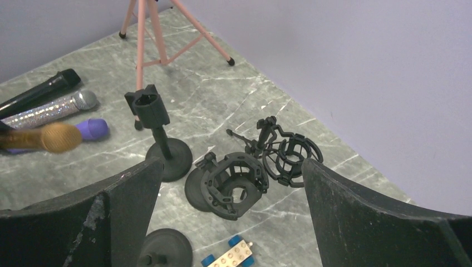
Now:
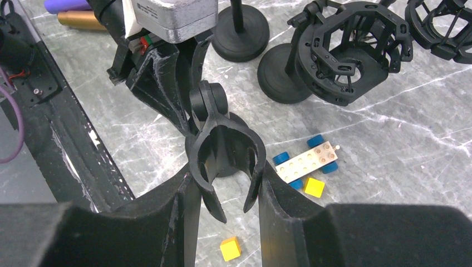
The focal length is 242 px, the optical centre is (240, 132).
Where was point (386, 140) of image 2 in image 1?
[288, 231]
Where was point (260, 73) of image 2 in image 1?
[186, 189]
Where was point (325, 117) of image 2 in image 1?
[241, 219]
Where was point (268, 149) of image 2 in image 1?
[197, 254]
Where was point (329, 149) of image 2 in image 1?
[245, 246]
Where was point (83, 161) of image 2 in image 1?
out of view
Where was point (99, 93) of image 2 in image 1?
hidden
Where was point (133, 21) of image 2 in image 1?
hidden
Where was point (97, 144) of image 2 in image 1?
out of view
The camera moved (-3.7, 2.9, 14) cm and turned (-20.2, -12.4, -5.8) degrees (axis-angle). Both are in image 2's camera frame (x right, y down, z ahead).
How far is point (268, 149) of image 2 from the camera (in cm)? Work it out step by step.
Same point in image 1: (197, 254)
Lens distortion: small
Corrected for the turn = (197, 254) rotated by (20.2, 12.4, 5.8) degrees = (245, 157)
Parallax in x = 245 - 268 = -23 px
Pixels from centre = 245 - 240 = 5 px
Depth = (focal length × move right - pixels from centre × move ahead) / parallax = (242 × (-3.7) - 5 × 14) / (-23) = (-895.4 - 70) / (-23) = -965.4 / (-23) = 42.0 cm
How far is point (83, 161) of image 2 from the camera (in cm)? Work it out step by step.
Same point in image 1: out of view, so can't triangulate
Estimated depth ≈ 43.6 cm
